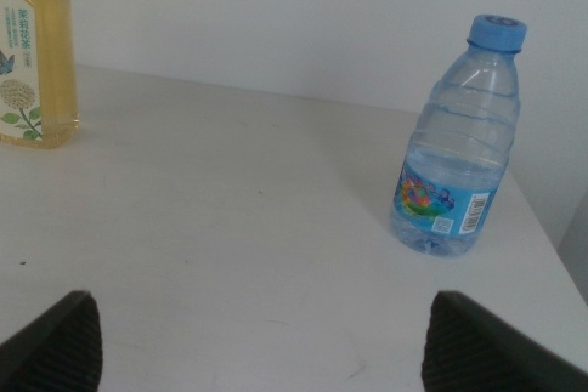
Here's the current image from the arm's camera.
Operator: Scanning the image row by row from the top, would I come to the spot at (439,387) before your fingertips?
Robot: no
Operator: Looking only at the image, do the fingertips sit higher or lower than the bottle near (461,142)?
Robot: lower
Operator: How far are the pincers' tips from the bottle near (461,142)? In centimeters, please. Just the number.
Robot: 28.2
